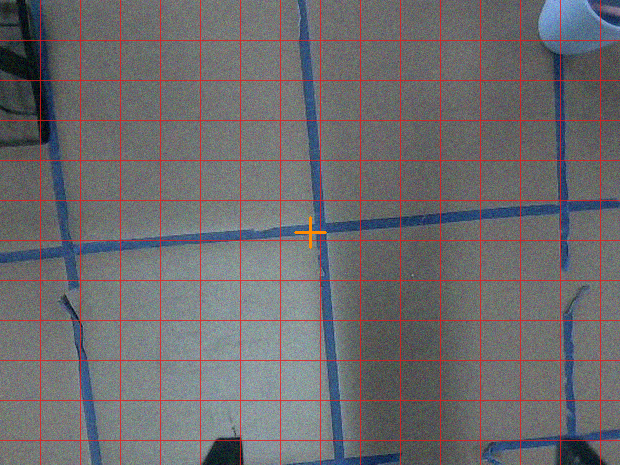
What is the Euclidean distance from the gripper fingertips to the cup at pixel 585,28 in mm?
391 millimeters.

